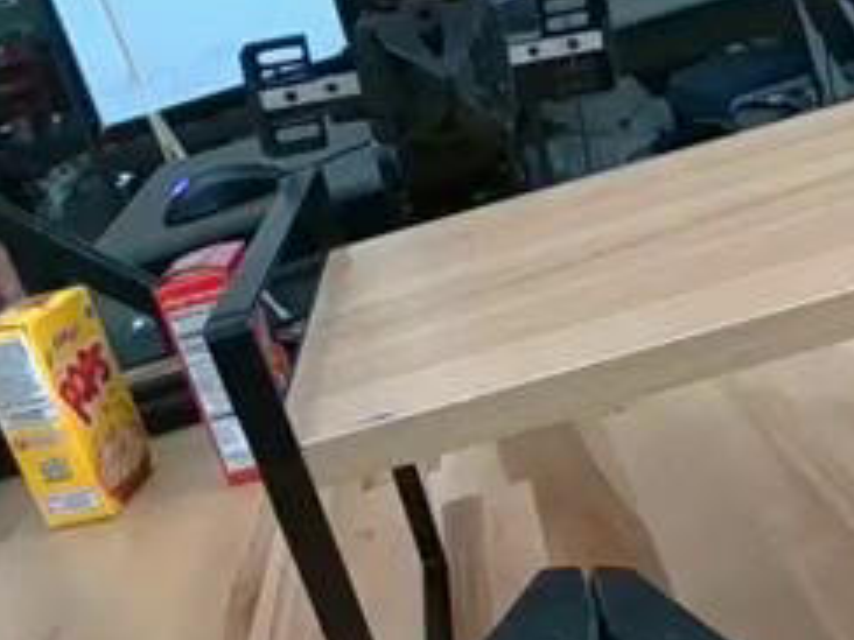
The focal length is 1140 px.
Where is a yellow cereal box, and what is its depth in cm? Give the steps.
Pixel: (43, 361)
Endpoints: (21, 306), (107, 516)
Size in pixels = √((107 - 21)² + (516 - 306)²) = 227 px
Actual size ≈ 12.9 cm
Depth = focal length · actual size / size in pixels = 1140 · 12.9 / 227 = 64.8 cm
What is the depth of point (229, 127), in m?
3.566
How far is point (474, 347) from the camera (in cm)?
29.0
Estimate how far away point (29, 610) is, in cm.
57.3
